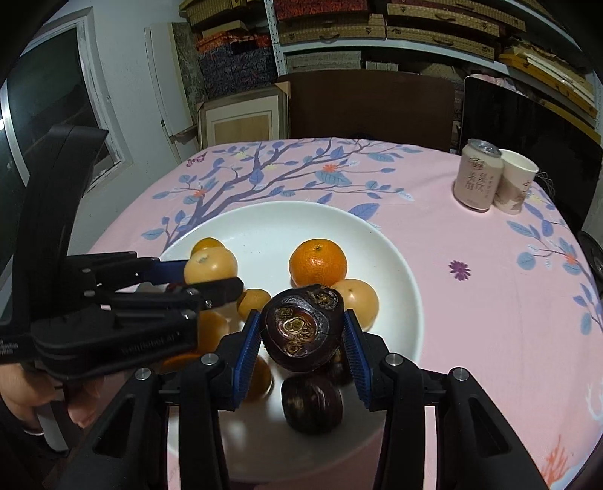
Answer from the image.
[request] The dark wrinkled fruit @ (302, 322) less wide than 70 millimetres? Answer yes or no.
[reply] Yes
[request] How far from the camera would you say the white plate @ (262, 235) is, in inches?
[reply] 9.9
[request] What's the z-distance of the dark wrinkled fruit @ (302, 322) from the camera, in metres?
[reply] 0.106
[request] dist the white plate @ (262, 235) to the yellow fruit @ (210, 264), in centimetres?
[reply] 9.7
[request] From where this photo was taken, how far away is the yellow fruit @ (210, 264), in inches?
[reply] 6.4
